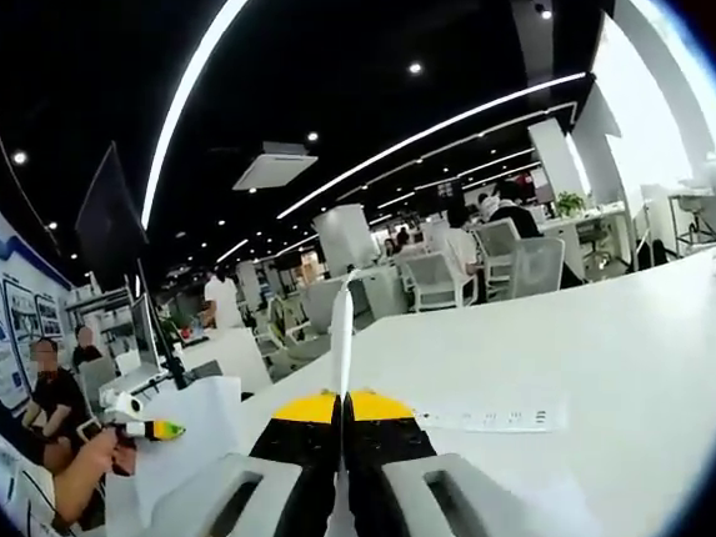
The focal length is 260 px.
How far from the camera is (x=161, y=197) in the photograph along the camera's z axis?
3115 mm

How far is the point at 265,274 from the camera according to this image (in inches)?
190.39

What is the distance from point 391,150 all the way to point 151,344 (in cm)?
422.1

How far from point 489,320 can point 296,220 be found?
5140 millimetres

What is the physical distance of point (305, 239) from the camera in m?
5.47

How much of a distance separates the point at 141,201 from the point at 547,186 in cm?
693.5

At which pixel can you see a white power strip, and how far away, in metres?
(491, 417), 0.323 metres

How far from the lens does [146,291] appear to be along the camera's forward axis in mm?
676

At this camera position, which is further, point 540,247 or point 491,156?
point 491,156

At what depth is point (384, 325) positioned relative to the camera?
41.01 inches

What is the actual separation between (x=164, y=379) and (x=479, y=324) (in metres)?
0.97

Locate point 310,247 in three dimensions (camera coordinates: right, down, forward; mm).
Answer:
(-998, -438, 5484)

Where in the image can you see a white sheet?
(185, 452)

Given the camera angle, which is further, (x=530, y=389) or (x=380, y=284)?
(x=380, y=284)

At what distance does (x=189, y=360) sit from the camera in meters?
1.60

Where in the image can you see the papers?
[341, 334]

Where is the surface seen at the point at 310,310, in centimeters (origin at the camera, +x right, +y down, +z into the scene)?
(-48.5, 43.0, 264.8)

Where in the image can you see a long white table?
[617, 371]

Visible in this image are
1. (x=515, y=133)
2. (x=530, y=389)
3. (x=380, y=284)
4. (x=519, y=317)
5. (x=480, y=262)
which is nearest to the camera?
(x=530, y=389)

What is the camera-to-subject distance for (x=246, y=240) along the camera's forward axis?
16.382ft

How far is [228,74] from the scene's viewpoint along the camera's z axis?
5.481 feet
